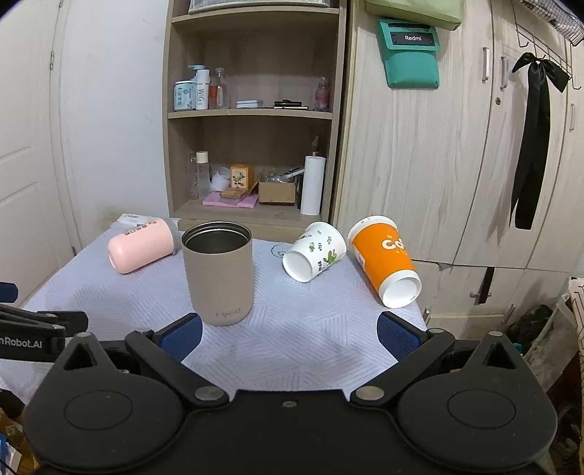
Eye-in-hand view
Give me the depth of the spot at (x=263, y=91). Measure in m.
roughly 0.826 metres

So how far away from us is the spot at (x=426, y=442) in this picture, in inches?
roughly 1.5 inches

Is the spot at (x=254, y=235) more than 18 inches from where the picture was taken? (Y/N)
Y

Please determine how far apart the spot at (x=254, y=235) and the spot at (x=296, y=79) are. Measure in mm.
roughly 558 millimetres

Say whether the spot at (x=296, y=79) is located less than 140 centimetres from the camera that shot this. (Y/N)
Y

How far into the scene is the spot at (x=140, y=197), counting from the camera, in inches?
roughly 45.0 inches

